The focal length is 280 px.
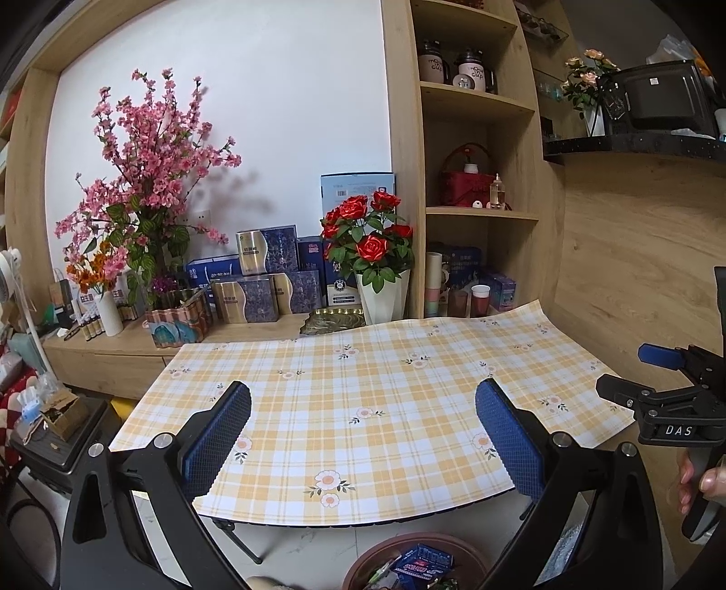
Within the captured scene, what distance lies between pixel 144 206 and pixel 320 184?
2.292 feet

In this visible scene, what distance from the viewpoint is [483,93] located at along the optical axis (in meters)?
0.594

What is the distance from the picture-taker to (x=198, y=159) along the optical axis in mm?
723

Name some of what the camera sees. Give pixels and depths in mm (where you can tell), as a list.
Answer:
- checked tablecloth (363,386): 582 mm
- blue packet (424,563)

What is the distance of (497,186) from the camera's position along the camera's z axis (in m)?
0.789

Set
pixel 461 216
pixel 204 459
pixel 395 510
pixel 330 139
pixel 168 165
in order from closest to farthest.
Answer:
pixel 204 459, pixel 395 510, pixel 168 165, pixel 330 139, pixel 461 216

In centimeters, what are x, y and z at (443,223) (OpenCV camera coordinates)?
(33.2, -31.7, 107.0)

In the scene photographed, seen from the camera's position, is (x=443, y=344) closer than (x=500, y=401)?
No

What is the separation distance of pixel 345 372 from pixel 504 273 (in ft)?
2.513

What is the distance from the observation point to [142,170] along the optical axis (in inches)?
25.75

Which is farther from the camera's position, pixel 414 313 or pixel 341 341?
pixel 414 313

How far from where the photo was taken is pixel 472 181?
880 millimetres

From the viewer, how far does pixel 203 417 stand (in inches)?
3.13

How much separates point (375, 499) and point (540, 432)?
0.351 m

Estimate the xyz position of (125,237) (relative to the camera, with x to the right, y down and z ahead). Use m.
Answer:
(-0.831, -0.228, 0.706)

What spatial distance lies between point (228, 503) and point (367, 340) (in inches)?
21.79

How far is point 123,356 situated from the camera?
77.3 cm

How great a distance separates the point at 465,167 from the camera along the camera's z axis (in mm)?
914
